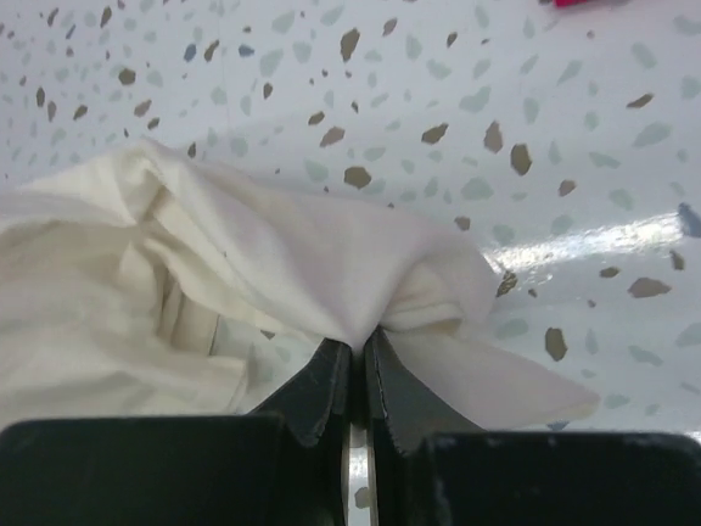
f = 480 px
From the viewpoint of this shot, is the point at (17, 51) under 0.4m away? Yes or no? No
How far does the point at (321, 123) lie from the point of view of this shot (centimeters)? 36.3cm
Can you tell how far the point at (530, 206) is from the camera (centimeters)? 30.2cm
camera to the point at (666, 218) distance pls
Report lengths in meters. 0.273m
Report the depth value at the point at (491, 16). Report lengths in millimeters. 324mm
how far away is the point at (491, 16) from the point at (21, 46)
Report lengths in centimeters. 47.1cm
